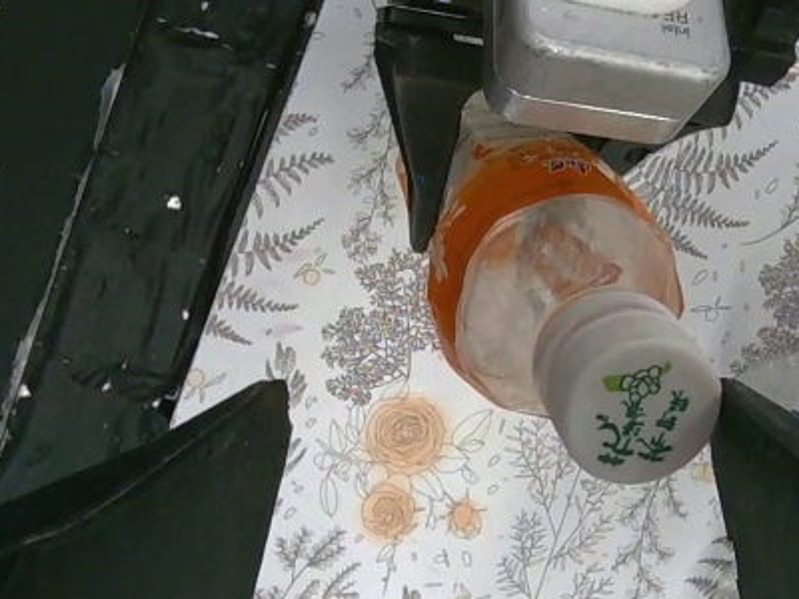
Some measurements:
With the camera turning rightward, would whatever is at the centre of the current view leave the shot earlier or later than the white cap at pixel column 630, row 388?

earlier

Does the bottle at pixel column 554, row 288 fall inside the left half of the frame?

no

